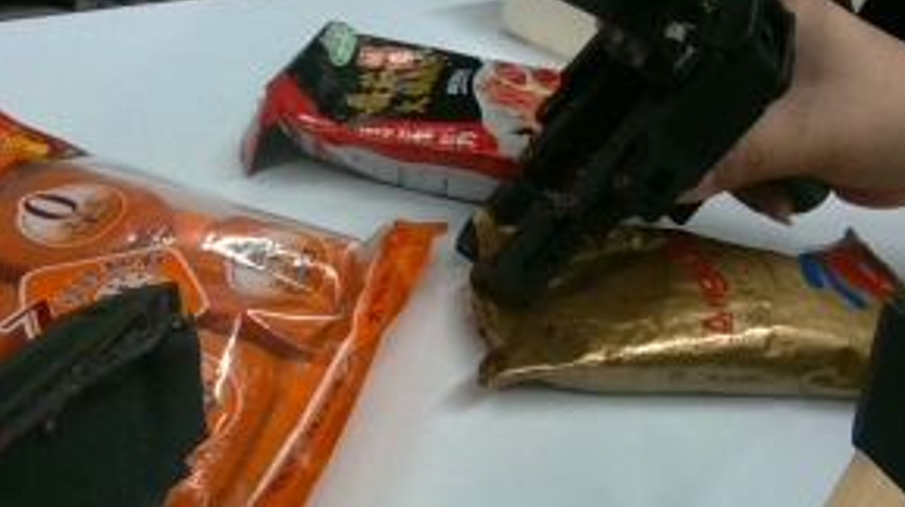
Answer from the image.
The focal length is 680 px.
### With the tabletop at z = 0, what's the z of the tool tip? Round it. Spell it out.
ten centimetres

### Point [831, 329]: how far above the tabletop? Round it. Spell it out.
three centimetres

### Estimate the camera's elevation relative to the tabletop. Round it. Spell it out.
seventeen centimetres

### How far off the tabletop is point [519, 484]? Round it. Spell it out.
zero centimetres

